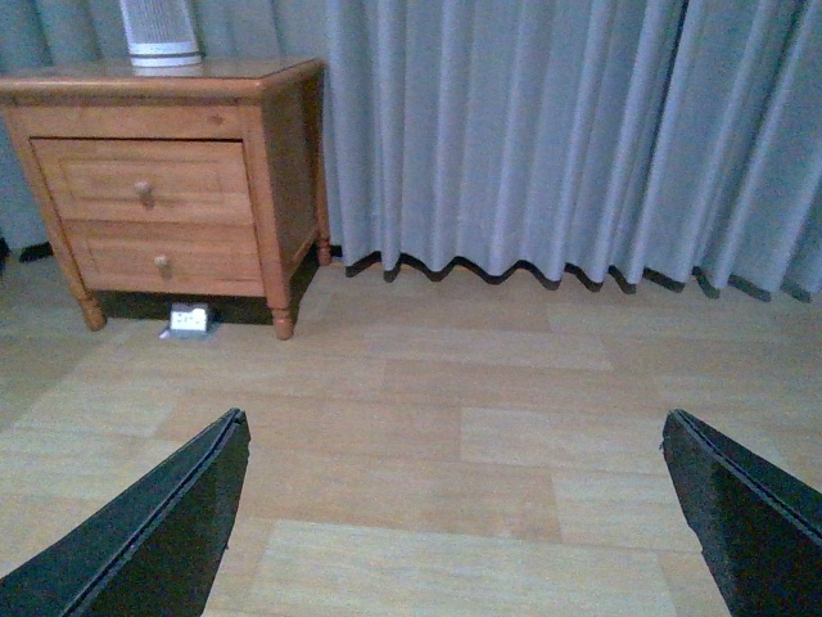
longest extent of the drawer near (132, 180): 13.9in.
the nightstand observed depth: 33.7in.
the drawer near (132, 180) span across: 5.4in.
